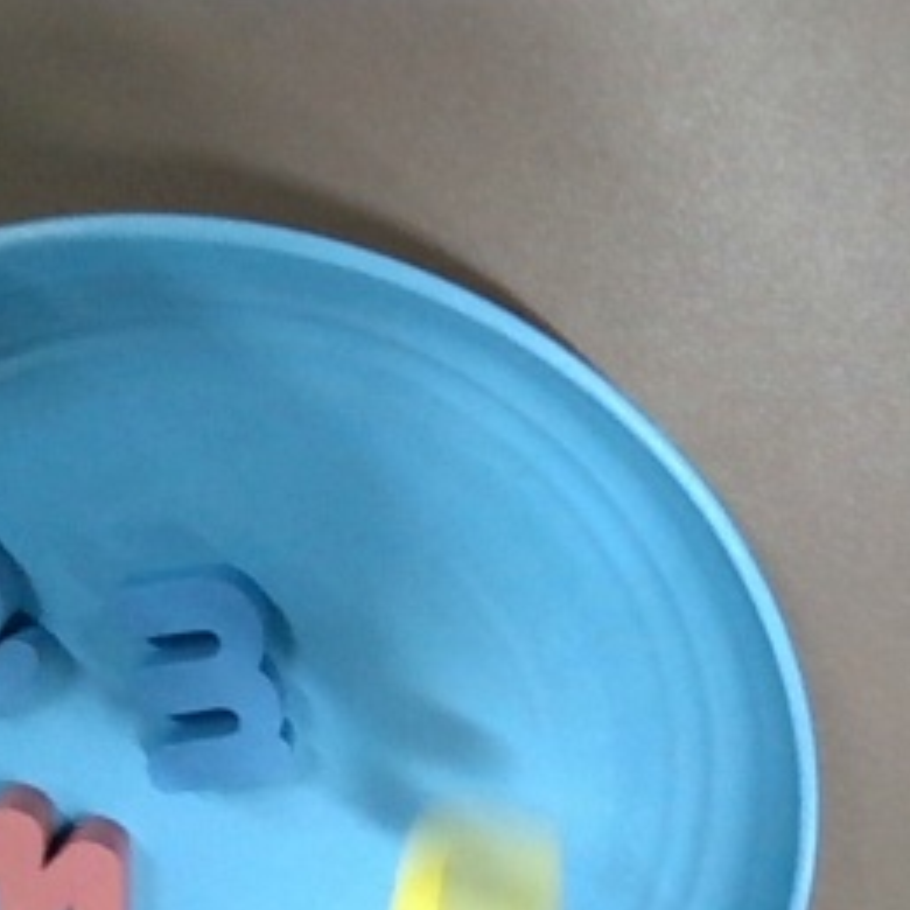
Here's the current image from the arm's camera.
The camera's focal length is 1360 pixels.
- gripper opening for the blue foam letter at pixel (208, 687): 23 mm
